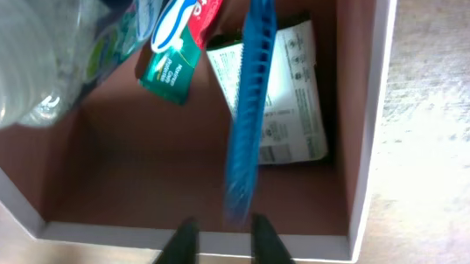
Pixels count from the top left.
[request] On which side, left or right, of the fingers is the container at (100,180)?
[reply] left
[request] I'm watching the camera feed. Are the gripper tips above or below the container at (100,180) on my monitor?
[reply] below
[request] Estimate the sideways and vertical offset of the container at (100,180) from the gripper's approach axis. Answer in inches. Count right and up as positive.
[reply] (-3.6, -2.3)
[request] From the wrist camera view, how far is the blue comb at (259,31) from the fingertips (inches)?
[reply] 3.3
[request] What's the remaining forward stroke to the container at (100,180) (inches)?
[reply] 4.4
